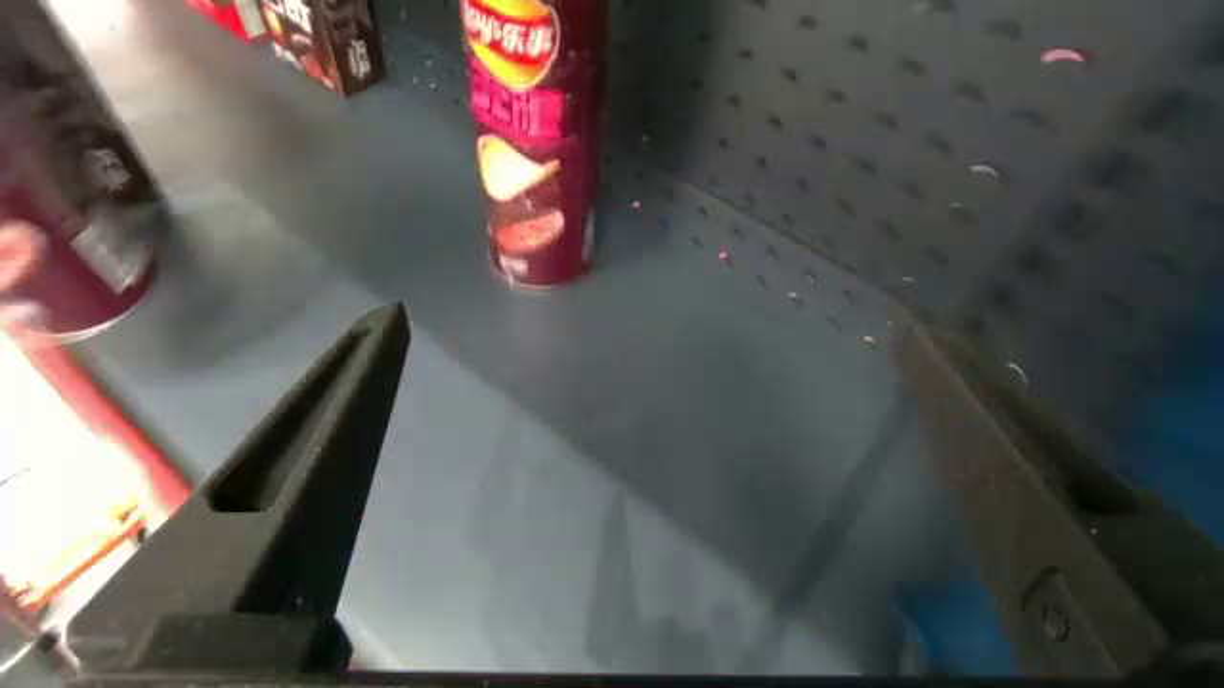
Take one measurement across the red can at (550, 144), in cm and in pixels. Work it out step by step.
Physical size ≈ 6.5 cm
Edges: (475, 144), (599, 144)
Apparent size = 599 − 475 = 124 px
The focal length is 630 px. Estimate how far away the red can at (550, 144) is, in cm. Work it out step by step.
Depth = focal length × physical size / apparent size = 630 × 6.5 / 124 = 33.0 cm
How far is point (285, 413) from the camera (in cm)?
8.9
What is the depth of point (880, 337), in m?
0.382
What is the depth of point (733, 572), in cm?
31.3
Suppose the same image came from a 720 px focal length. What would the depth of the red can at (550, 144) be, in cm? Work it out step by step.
Depth = focal length × physical size / apparent size = 720 × 6.5 / 124 = 37.7 cm
